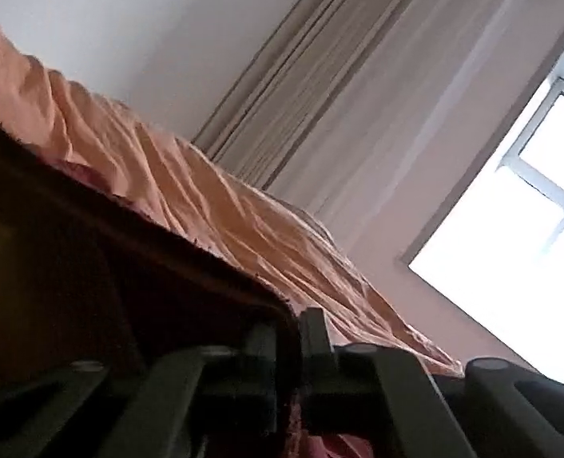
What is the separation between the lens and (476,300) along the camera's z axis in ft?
11.529

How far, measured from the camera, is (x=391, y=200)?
10.315ft

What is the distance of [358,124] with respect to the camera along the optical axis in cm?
316.7

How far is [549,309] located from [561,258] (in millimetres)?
326

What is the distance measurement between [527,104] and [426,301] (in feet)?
3.916

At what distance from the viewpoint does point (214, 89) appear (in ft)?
10.741

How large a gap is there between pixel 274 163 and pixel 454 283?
4.283ft

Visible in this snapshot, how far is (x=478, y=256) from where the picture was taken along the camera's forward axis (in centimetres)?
356.5

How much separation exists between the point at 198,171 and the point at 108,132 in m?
0.221

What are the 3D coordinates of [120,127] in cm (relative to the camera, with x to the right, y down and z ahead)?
(-23.5, -14.5, 83.3)

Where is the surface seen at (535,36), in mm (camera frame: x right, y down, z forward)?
(1406, -1044, 2957)

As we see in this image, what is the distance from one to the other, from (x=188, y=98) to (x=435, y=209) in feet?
4.757

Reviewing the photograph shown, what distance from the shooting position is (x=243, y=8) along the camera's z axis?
296.0 cm

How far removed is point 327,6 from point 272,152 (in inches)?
35.65

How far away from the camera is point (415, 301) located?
10.079 ft

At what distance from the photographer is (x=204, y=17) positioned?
9.132 feet

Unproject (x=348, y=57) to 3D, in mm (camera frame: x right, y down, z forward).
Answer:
(372, -953, 3205)

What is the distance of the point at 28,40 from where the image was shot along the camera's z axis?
2.076 m
